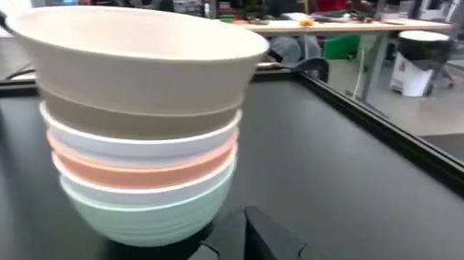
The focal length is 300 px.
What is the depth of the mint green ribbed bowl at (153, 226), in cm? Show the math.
Real span ≈ 11.0 cm
Opposite edges: (80, 214), (222, 202)
Span in pixels = √((222 - 80)² + (214 - 202)²) = 143 px
Distance = focal length × real span / span in pixels = 300 × 11.0 / 143 = 23.1 cm
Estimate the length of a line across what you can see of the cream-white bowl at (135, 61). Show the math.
Real span ≈ 12.5 cm
Opposite edges: (27, 51), (254, 71)
Span in pixels = √((254 - 27)² + (71 - 51)²) = 228 px
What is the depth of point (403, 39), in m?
2.619
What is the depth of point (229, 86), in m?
0.172
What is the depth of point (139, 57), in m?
0.138
